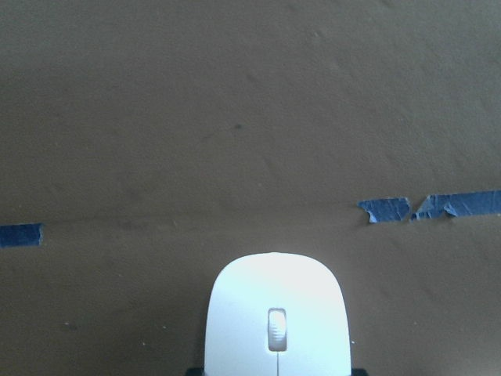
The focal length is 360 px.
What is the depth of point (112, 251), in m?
0.163
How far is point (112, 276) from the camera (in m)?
0.163
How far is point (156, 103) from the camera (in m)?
0.163
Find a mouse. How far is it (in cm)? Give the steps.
Location: (277, 319)
Edge pixels: (207, 314), (346, 314)
Span in the image = 346 - 207 = 139 px
Actual span ~ 5.4 cm
Depth = focal length * actual span / span in the image = 360 * 5.4 / 139 = 14.0 cm
